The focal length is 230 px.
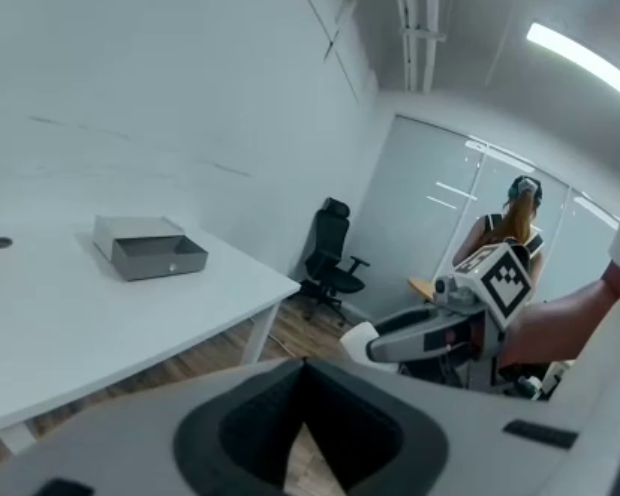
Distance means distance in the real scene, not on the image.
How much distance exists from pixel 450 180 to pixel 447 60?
1.499 meters

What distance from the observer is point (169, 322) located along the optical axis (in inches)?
14.27

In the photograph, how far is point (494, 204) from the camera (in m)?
2.038

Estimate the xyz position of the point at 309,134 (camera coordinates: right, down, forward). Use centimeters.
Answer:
(-0.2, -79.6, 148.2)

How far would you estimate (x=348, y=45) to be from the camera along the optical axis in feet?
4.486

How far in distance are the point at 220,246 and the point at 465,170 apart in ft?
8.340

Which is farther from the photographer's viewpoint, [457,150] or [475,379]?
[457,150]

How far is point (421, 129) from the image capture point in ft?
7.356

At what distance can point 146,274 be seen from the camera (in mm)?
438

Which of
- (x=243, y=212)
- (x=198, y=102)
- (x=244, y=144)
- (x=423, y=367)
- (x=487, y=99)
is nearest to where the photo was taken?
(x=423, y=367)

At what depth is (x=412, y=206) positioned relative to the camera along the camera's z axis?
235.8 centimetres

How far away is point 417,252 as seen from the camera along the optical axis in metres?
2.373

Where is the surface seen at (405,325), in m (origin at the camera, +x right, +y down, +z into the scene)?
(0.119, 0.097, 0.264)

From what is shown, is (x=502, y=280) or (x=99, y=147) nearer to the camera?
(x=502, y=280)

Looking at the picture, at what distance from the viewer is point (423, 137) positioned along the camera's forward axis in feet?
7.369

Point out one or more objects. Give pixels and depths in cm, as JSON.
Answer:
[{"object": "box", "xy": [152, 248], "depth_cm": 54.4}]

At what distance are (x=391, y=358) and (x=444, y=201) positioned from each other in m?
2.526

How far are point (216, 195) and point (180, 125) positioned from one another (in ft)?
1.212
